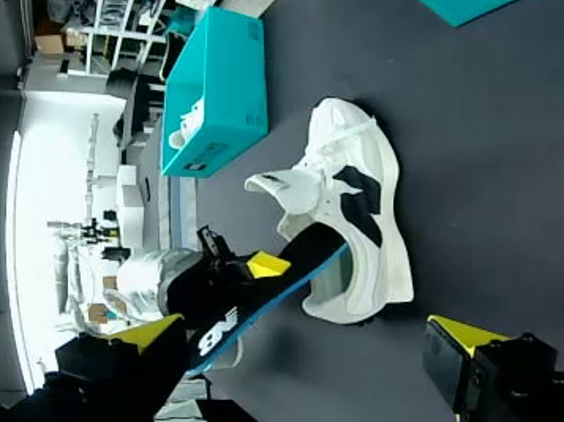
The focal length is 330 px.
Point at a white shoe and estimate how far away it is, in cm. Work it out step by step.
Pixel: (340, 187)
Opposite edges: (308, 146), (385, 306)
Size in pixels = sqrt((385 - 308)**2 + (306 - 146)**2) = 178 px
Actual size ~ 20.7 cm
Distance = focal length * actual size / size in pixels = 330 * 20.7 / 178 = 38.4 cm
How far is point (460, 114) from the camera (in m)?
0.32
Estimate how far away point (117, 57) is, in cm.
391.5
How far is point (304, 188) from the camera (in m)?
0.35
